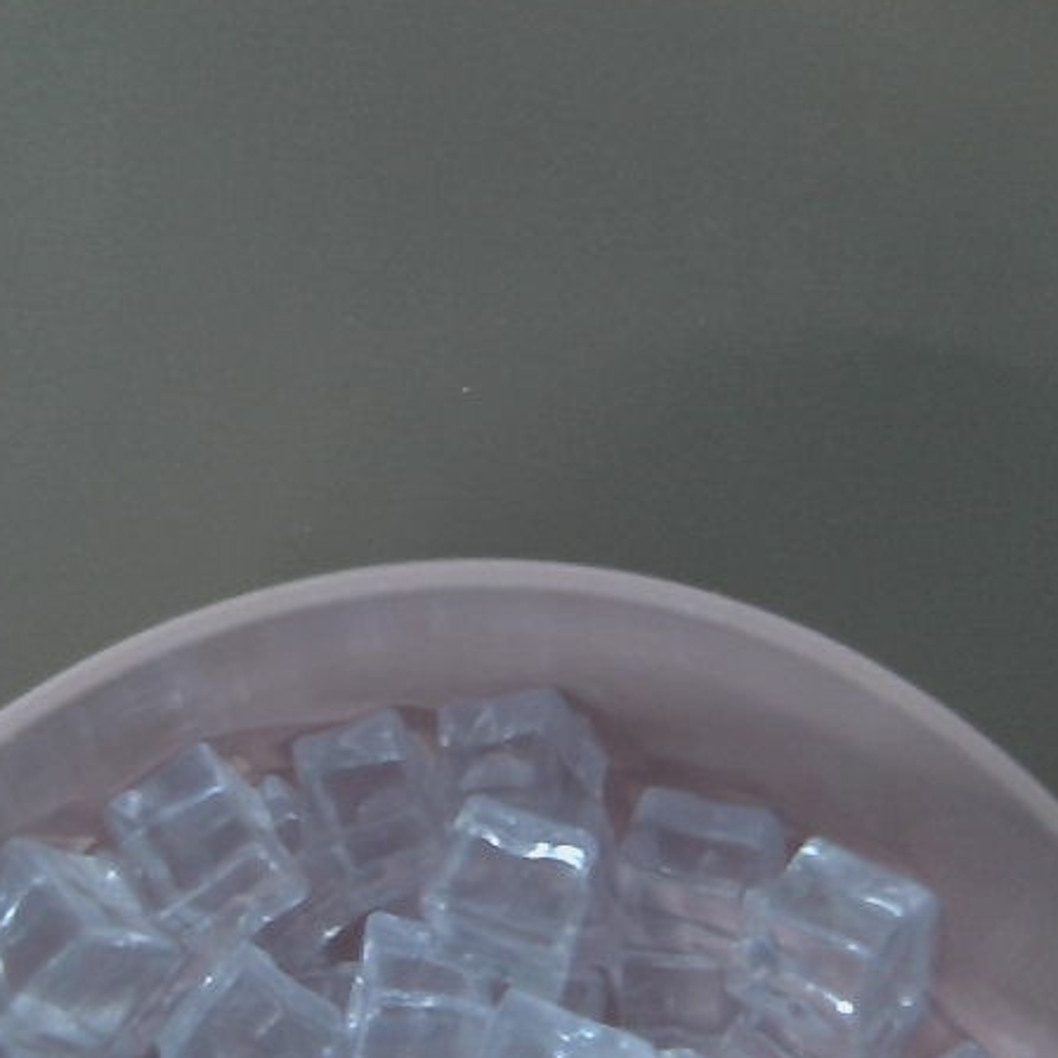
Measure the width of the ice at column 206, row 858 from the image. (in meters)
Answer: 0.023 meters
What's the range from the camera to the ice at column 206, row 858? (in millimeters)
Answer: 172 millimeters
